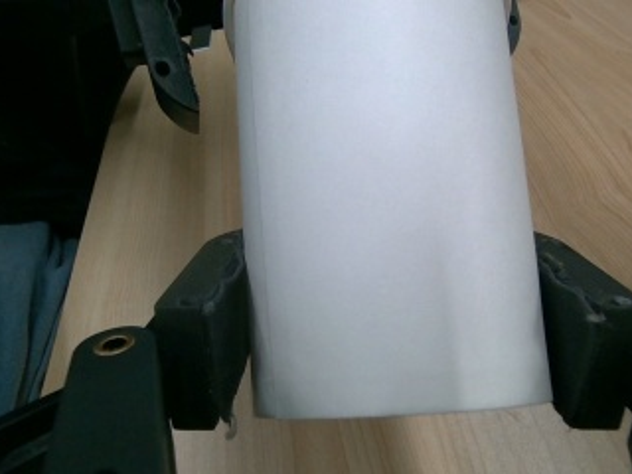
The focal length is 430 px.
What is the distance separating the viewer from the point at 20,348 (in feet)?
0.69

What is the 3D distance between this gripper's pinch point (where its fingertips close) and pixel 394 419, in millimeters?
97

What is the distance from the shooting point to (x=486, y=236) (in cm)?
7.4

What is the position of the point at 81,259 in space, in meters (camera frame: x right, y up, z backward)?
(-0.141, -0.014, -0.268)

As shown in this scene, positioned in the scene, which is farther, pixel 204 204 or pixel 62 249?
pixel 62 249

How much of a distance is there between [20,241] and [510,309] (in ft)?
0.98

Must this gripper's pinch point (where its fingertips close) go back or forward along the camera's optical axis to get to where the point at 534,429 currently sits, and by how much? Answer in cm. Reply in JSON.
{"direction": "forward", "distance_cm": 5.2}

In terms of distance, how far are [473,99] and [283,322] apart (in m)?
0.05

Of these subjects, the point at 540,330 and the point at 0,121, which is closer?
the point at 540,330

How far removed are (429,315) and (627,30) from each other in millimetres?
400

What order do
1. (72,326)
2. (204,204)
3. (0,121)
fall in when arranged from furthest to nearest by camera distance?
(0,121)
(204,204)
(72,326)

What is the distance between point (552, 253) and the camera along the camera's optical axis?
0.08 metres

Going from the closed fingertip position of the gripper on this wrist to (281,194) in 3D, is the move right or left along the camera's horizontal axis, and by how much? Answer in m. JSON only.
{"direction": "left", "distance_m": 0.023}

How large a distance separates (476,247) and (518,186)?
0.056ft

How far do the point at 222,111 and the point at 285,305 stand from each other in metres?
0.30

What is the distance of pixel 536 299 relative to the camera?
0.08m

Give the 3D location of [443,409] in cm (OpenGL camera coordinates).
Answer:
(2.1, -2.8, -6.8)

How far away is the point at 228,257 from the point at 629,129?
0.29m

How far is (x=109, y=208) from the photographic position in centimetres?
29.4

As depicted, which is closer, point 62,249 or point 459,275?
point 459,275

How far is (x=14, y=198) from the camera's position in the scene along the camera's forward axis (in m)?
0.36

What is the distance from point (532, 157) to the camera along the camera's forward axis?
260 millimetres

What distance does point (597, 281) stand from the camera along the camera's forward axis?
7.1 cm

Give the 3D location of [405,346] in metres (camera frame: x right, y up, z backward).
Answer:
(0.015, -0.018, -0.069)

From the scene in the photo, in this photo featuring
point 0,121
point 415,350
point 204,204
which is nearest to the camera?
point 415,350

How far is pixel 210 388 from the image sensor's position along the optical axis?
0.07 metres

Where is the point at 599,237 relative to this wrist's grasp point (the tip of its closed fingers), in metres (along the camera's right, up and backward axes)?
(0.132, 0.006, -0.102)
